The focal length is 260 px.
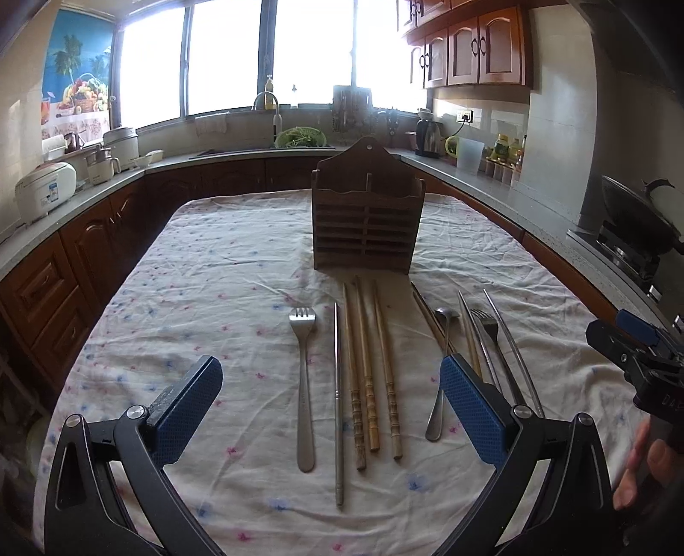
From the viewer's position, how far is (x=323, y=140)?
141.1cm

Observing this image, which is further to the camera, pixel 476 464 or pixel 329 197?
pixel 329 197

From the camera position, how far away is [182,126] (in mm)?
1460

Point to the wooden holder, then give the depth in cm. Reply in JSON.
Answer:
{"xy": [369, 214], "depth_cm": 33.3}

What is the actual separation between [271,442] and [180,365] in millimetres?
122

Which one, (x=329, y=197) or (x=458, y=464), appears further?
(x=329, y=197)

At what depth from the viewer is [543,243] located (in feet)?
1.563

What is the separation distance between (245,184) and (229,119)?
701 millimetres

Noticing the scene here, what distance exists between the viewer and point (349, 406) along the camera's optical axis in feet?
0.669

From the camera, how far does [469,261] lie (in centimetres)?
41.6

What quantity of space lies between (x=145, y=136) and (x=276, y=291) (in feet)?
6.774

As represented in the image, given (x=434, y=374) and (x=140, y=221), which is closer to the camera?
(x=434, y=374)

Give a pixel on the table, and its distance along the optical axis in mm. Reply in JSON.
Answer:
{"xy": [205, 273], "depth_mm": 359}

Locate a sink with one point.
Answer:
[273,145]

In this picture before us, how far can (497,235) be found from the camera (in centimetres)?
52.0

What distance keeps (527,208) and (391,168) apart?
572 mm

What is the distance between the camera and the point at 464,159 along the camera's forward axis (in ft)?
3.259

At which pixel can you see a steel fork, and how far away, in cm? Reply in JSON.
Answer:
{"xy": [305, 377], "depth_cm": 22.8}

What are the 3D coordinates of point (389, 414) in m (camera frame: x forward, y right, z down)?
(0.196, 0.050, 0.111)

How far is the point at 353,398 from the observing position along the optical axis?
0.208 m

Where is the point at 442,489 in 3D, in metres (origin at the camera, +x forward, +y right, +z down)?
(0.135, 0.083, 0.154)
